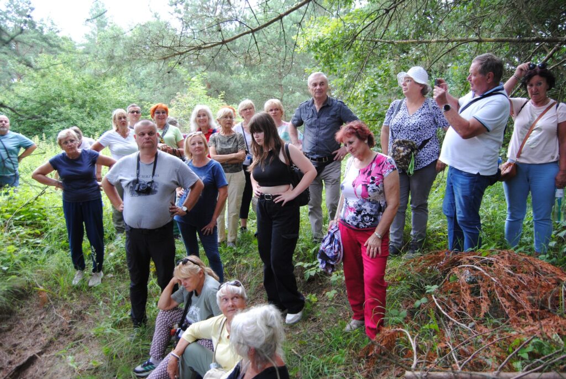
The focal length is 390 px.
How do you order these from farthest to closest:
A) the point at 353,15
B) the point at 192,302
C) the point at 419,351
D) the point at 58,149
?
1. the point at 58,149
2. the point at 353,15
3. the point at 192,302
4. the point at 419,351

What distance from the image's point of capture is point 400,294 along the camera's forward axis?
3271mm

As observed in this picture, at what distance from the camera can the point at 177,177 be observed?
3547 millimetres

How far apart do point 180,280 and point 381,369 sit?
171 centimetres

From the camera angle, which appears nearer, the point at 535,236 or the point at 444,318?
the point at 444,318

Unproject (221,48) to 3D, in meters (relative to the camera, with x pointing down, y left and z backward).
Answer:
(-1.28, 0.56, -3.54)

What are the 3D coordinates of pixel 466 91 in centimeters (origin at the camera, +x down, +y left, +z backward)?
(-139, -260, -552)

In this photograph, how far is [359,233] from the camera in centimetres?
294

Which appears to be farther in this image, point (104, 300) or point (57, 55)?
point (104, 300)

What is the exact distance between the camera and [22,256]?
5109 mm

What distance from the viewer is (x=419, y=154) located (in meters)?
3.71

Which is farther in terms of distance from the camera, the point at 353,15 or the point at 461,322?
the point at 353,15

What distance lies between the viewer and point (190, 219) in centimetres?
400

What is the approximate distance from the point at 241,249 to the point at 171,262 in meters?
1.55

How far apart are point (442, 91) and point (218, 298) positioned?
7.90 ft

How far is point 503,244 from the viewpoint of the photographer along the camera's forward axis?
3709 mm

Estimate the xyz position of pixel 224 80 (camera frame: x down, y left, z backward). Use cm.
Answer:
(-468, 252, -1666)

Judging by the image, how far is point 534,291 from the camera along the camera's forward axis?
260cm

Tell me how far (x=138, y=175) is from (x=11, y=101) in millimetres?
1611

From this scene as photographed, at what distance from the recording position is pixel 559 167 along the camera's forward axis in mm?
3293

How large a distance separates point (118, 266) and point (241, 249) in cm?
166

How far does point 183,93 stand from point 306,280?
558 inches

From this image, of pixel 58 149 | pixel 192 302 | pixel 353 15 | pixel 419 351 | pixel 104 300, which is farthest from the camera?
pixel 58 149
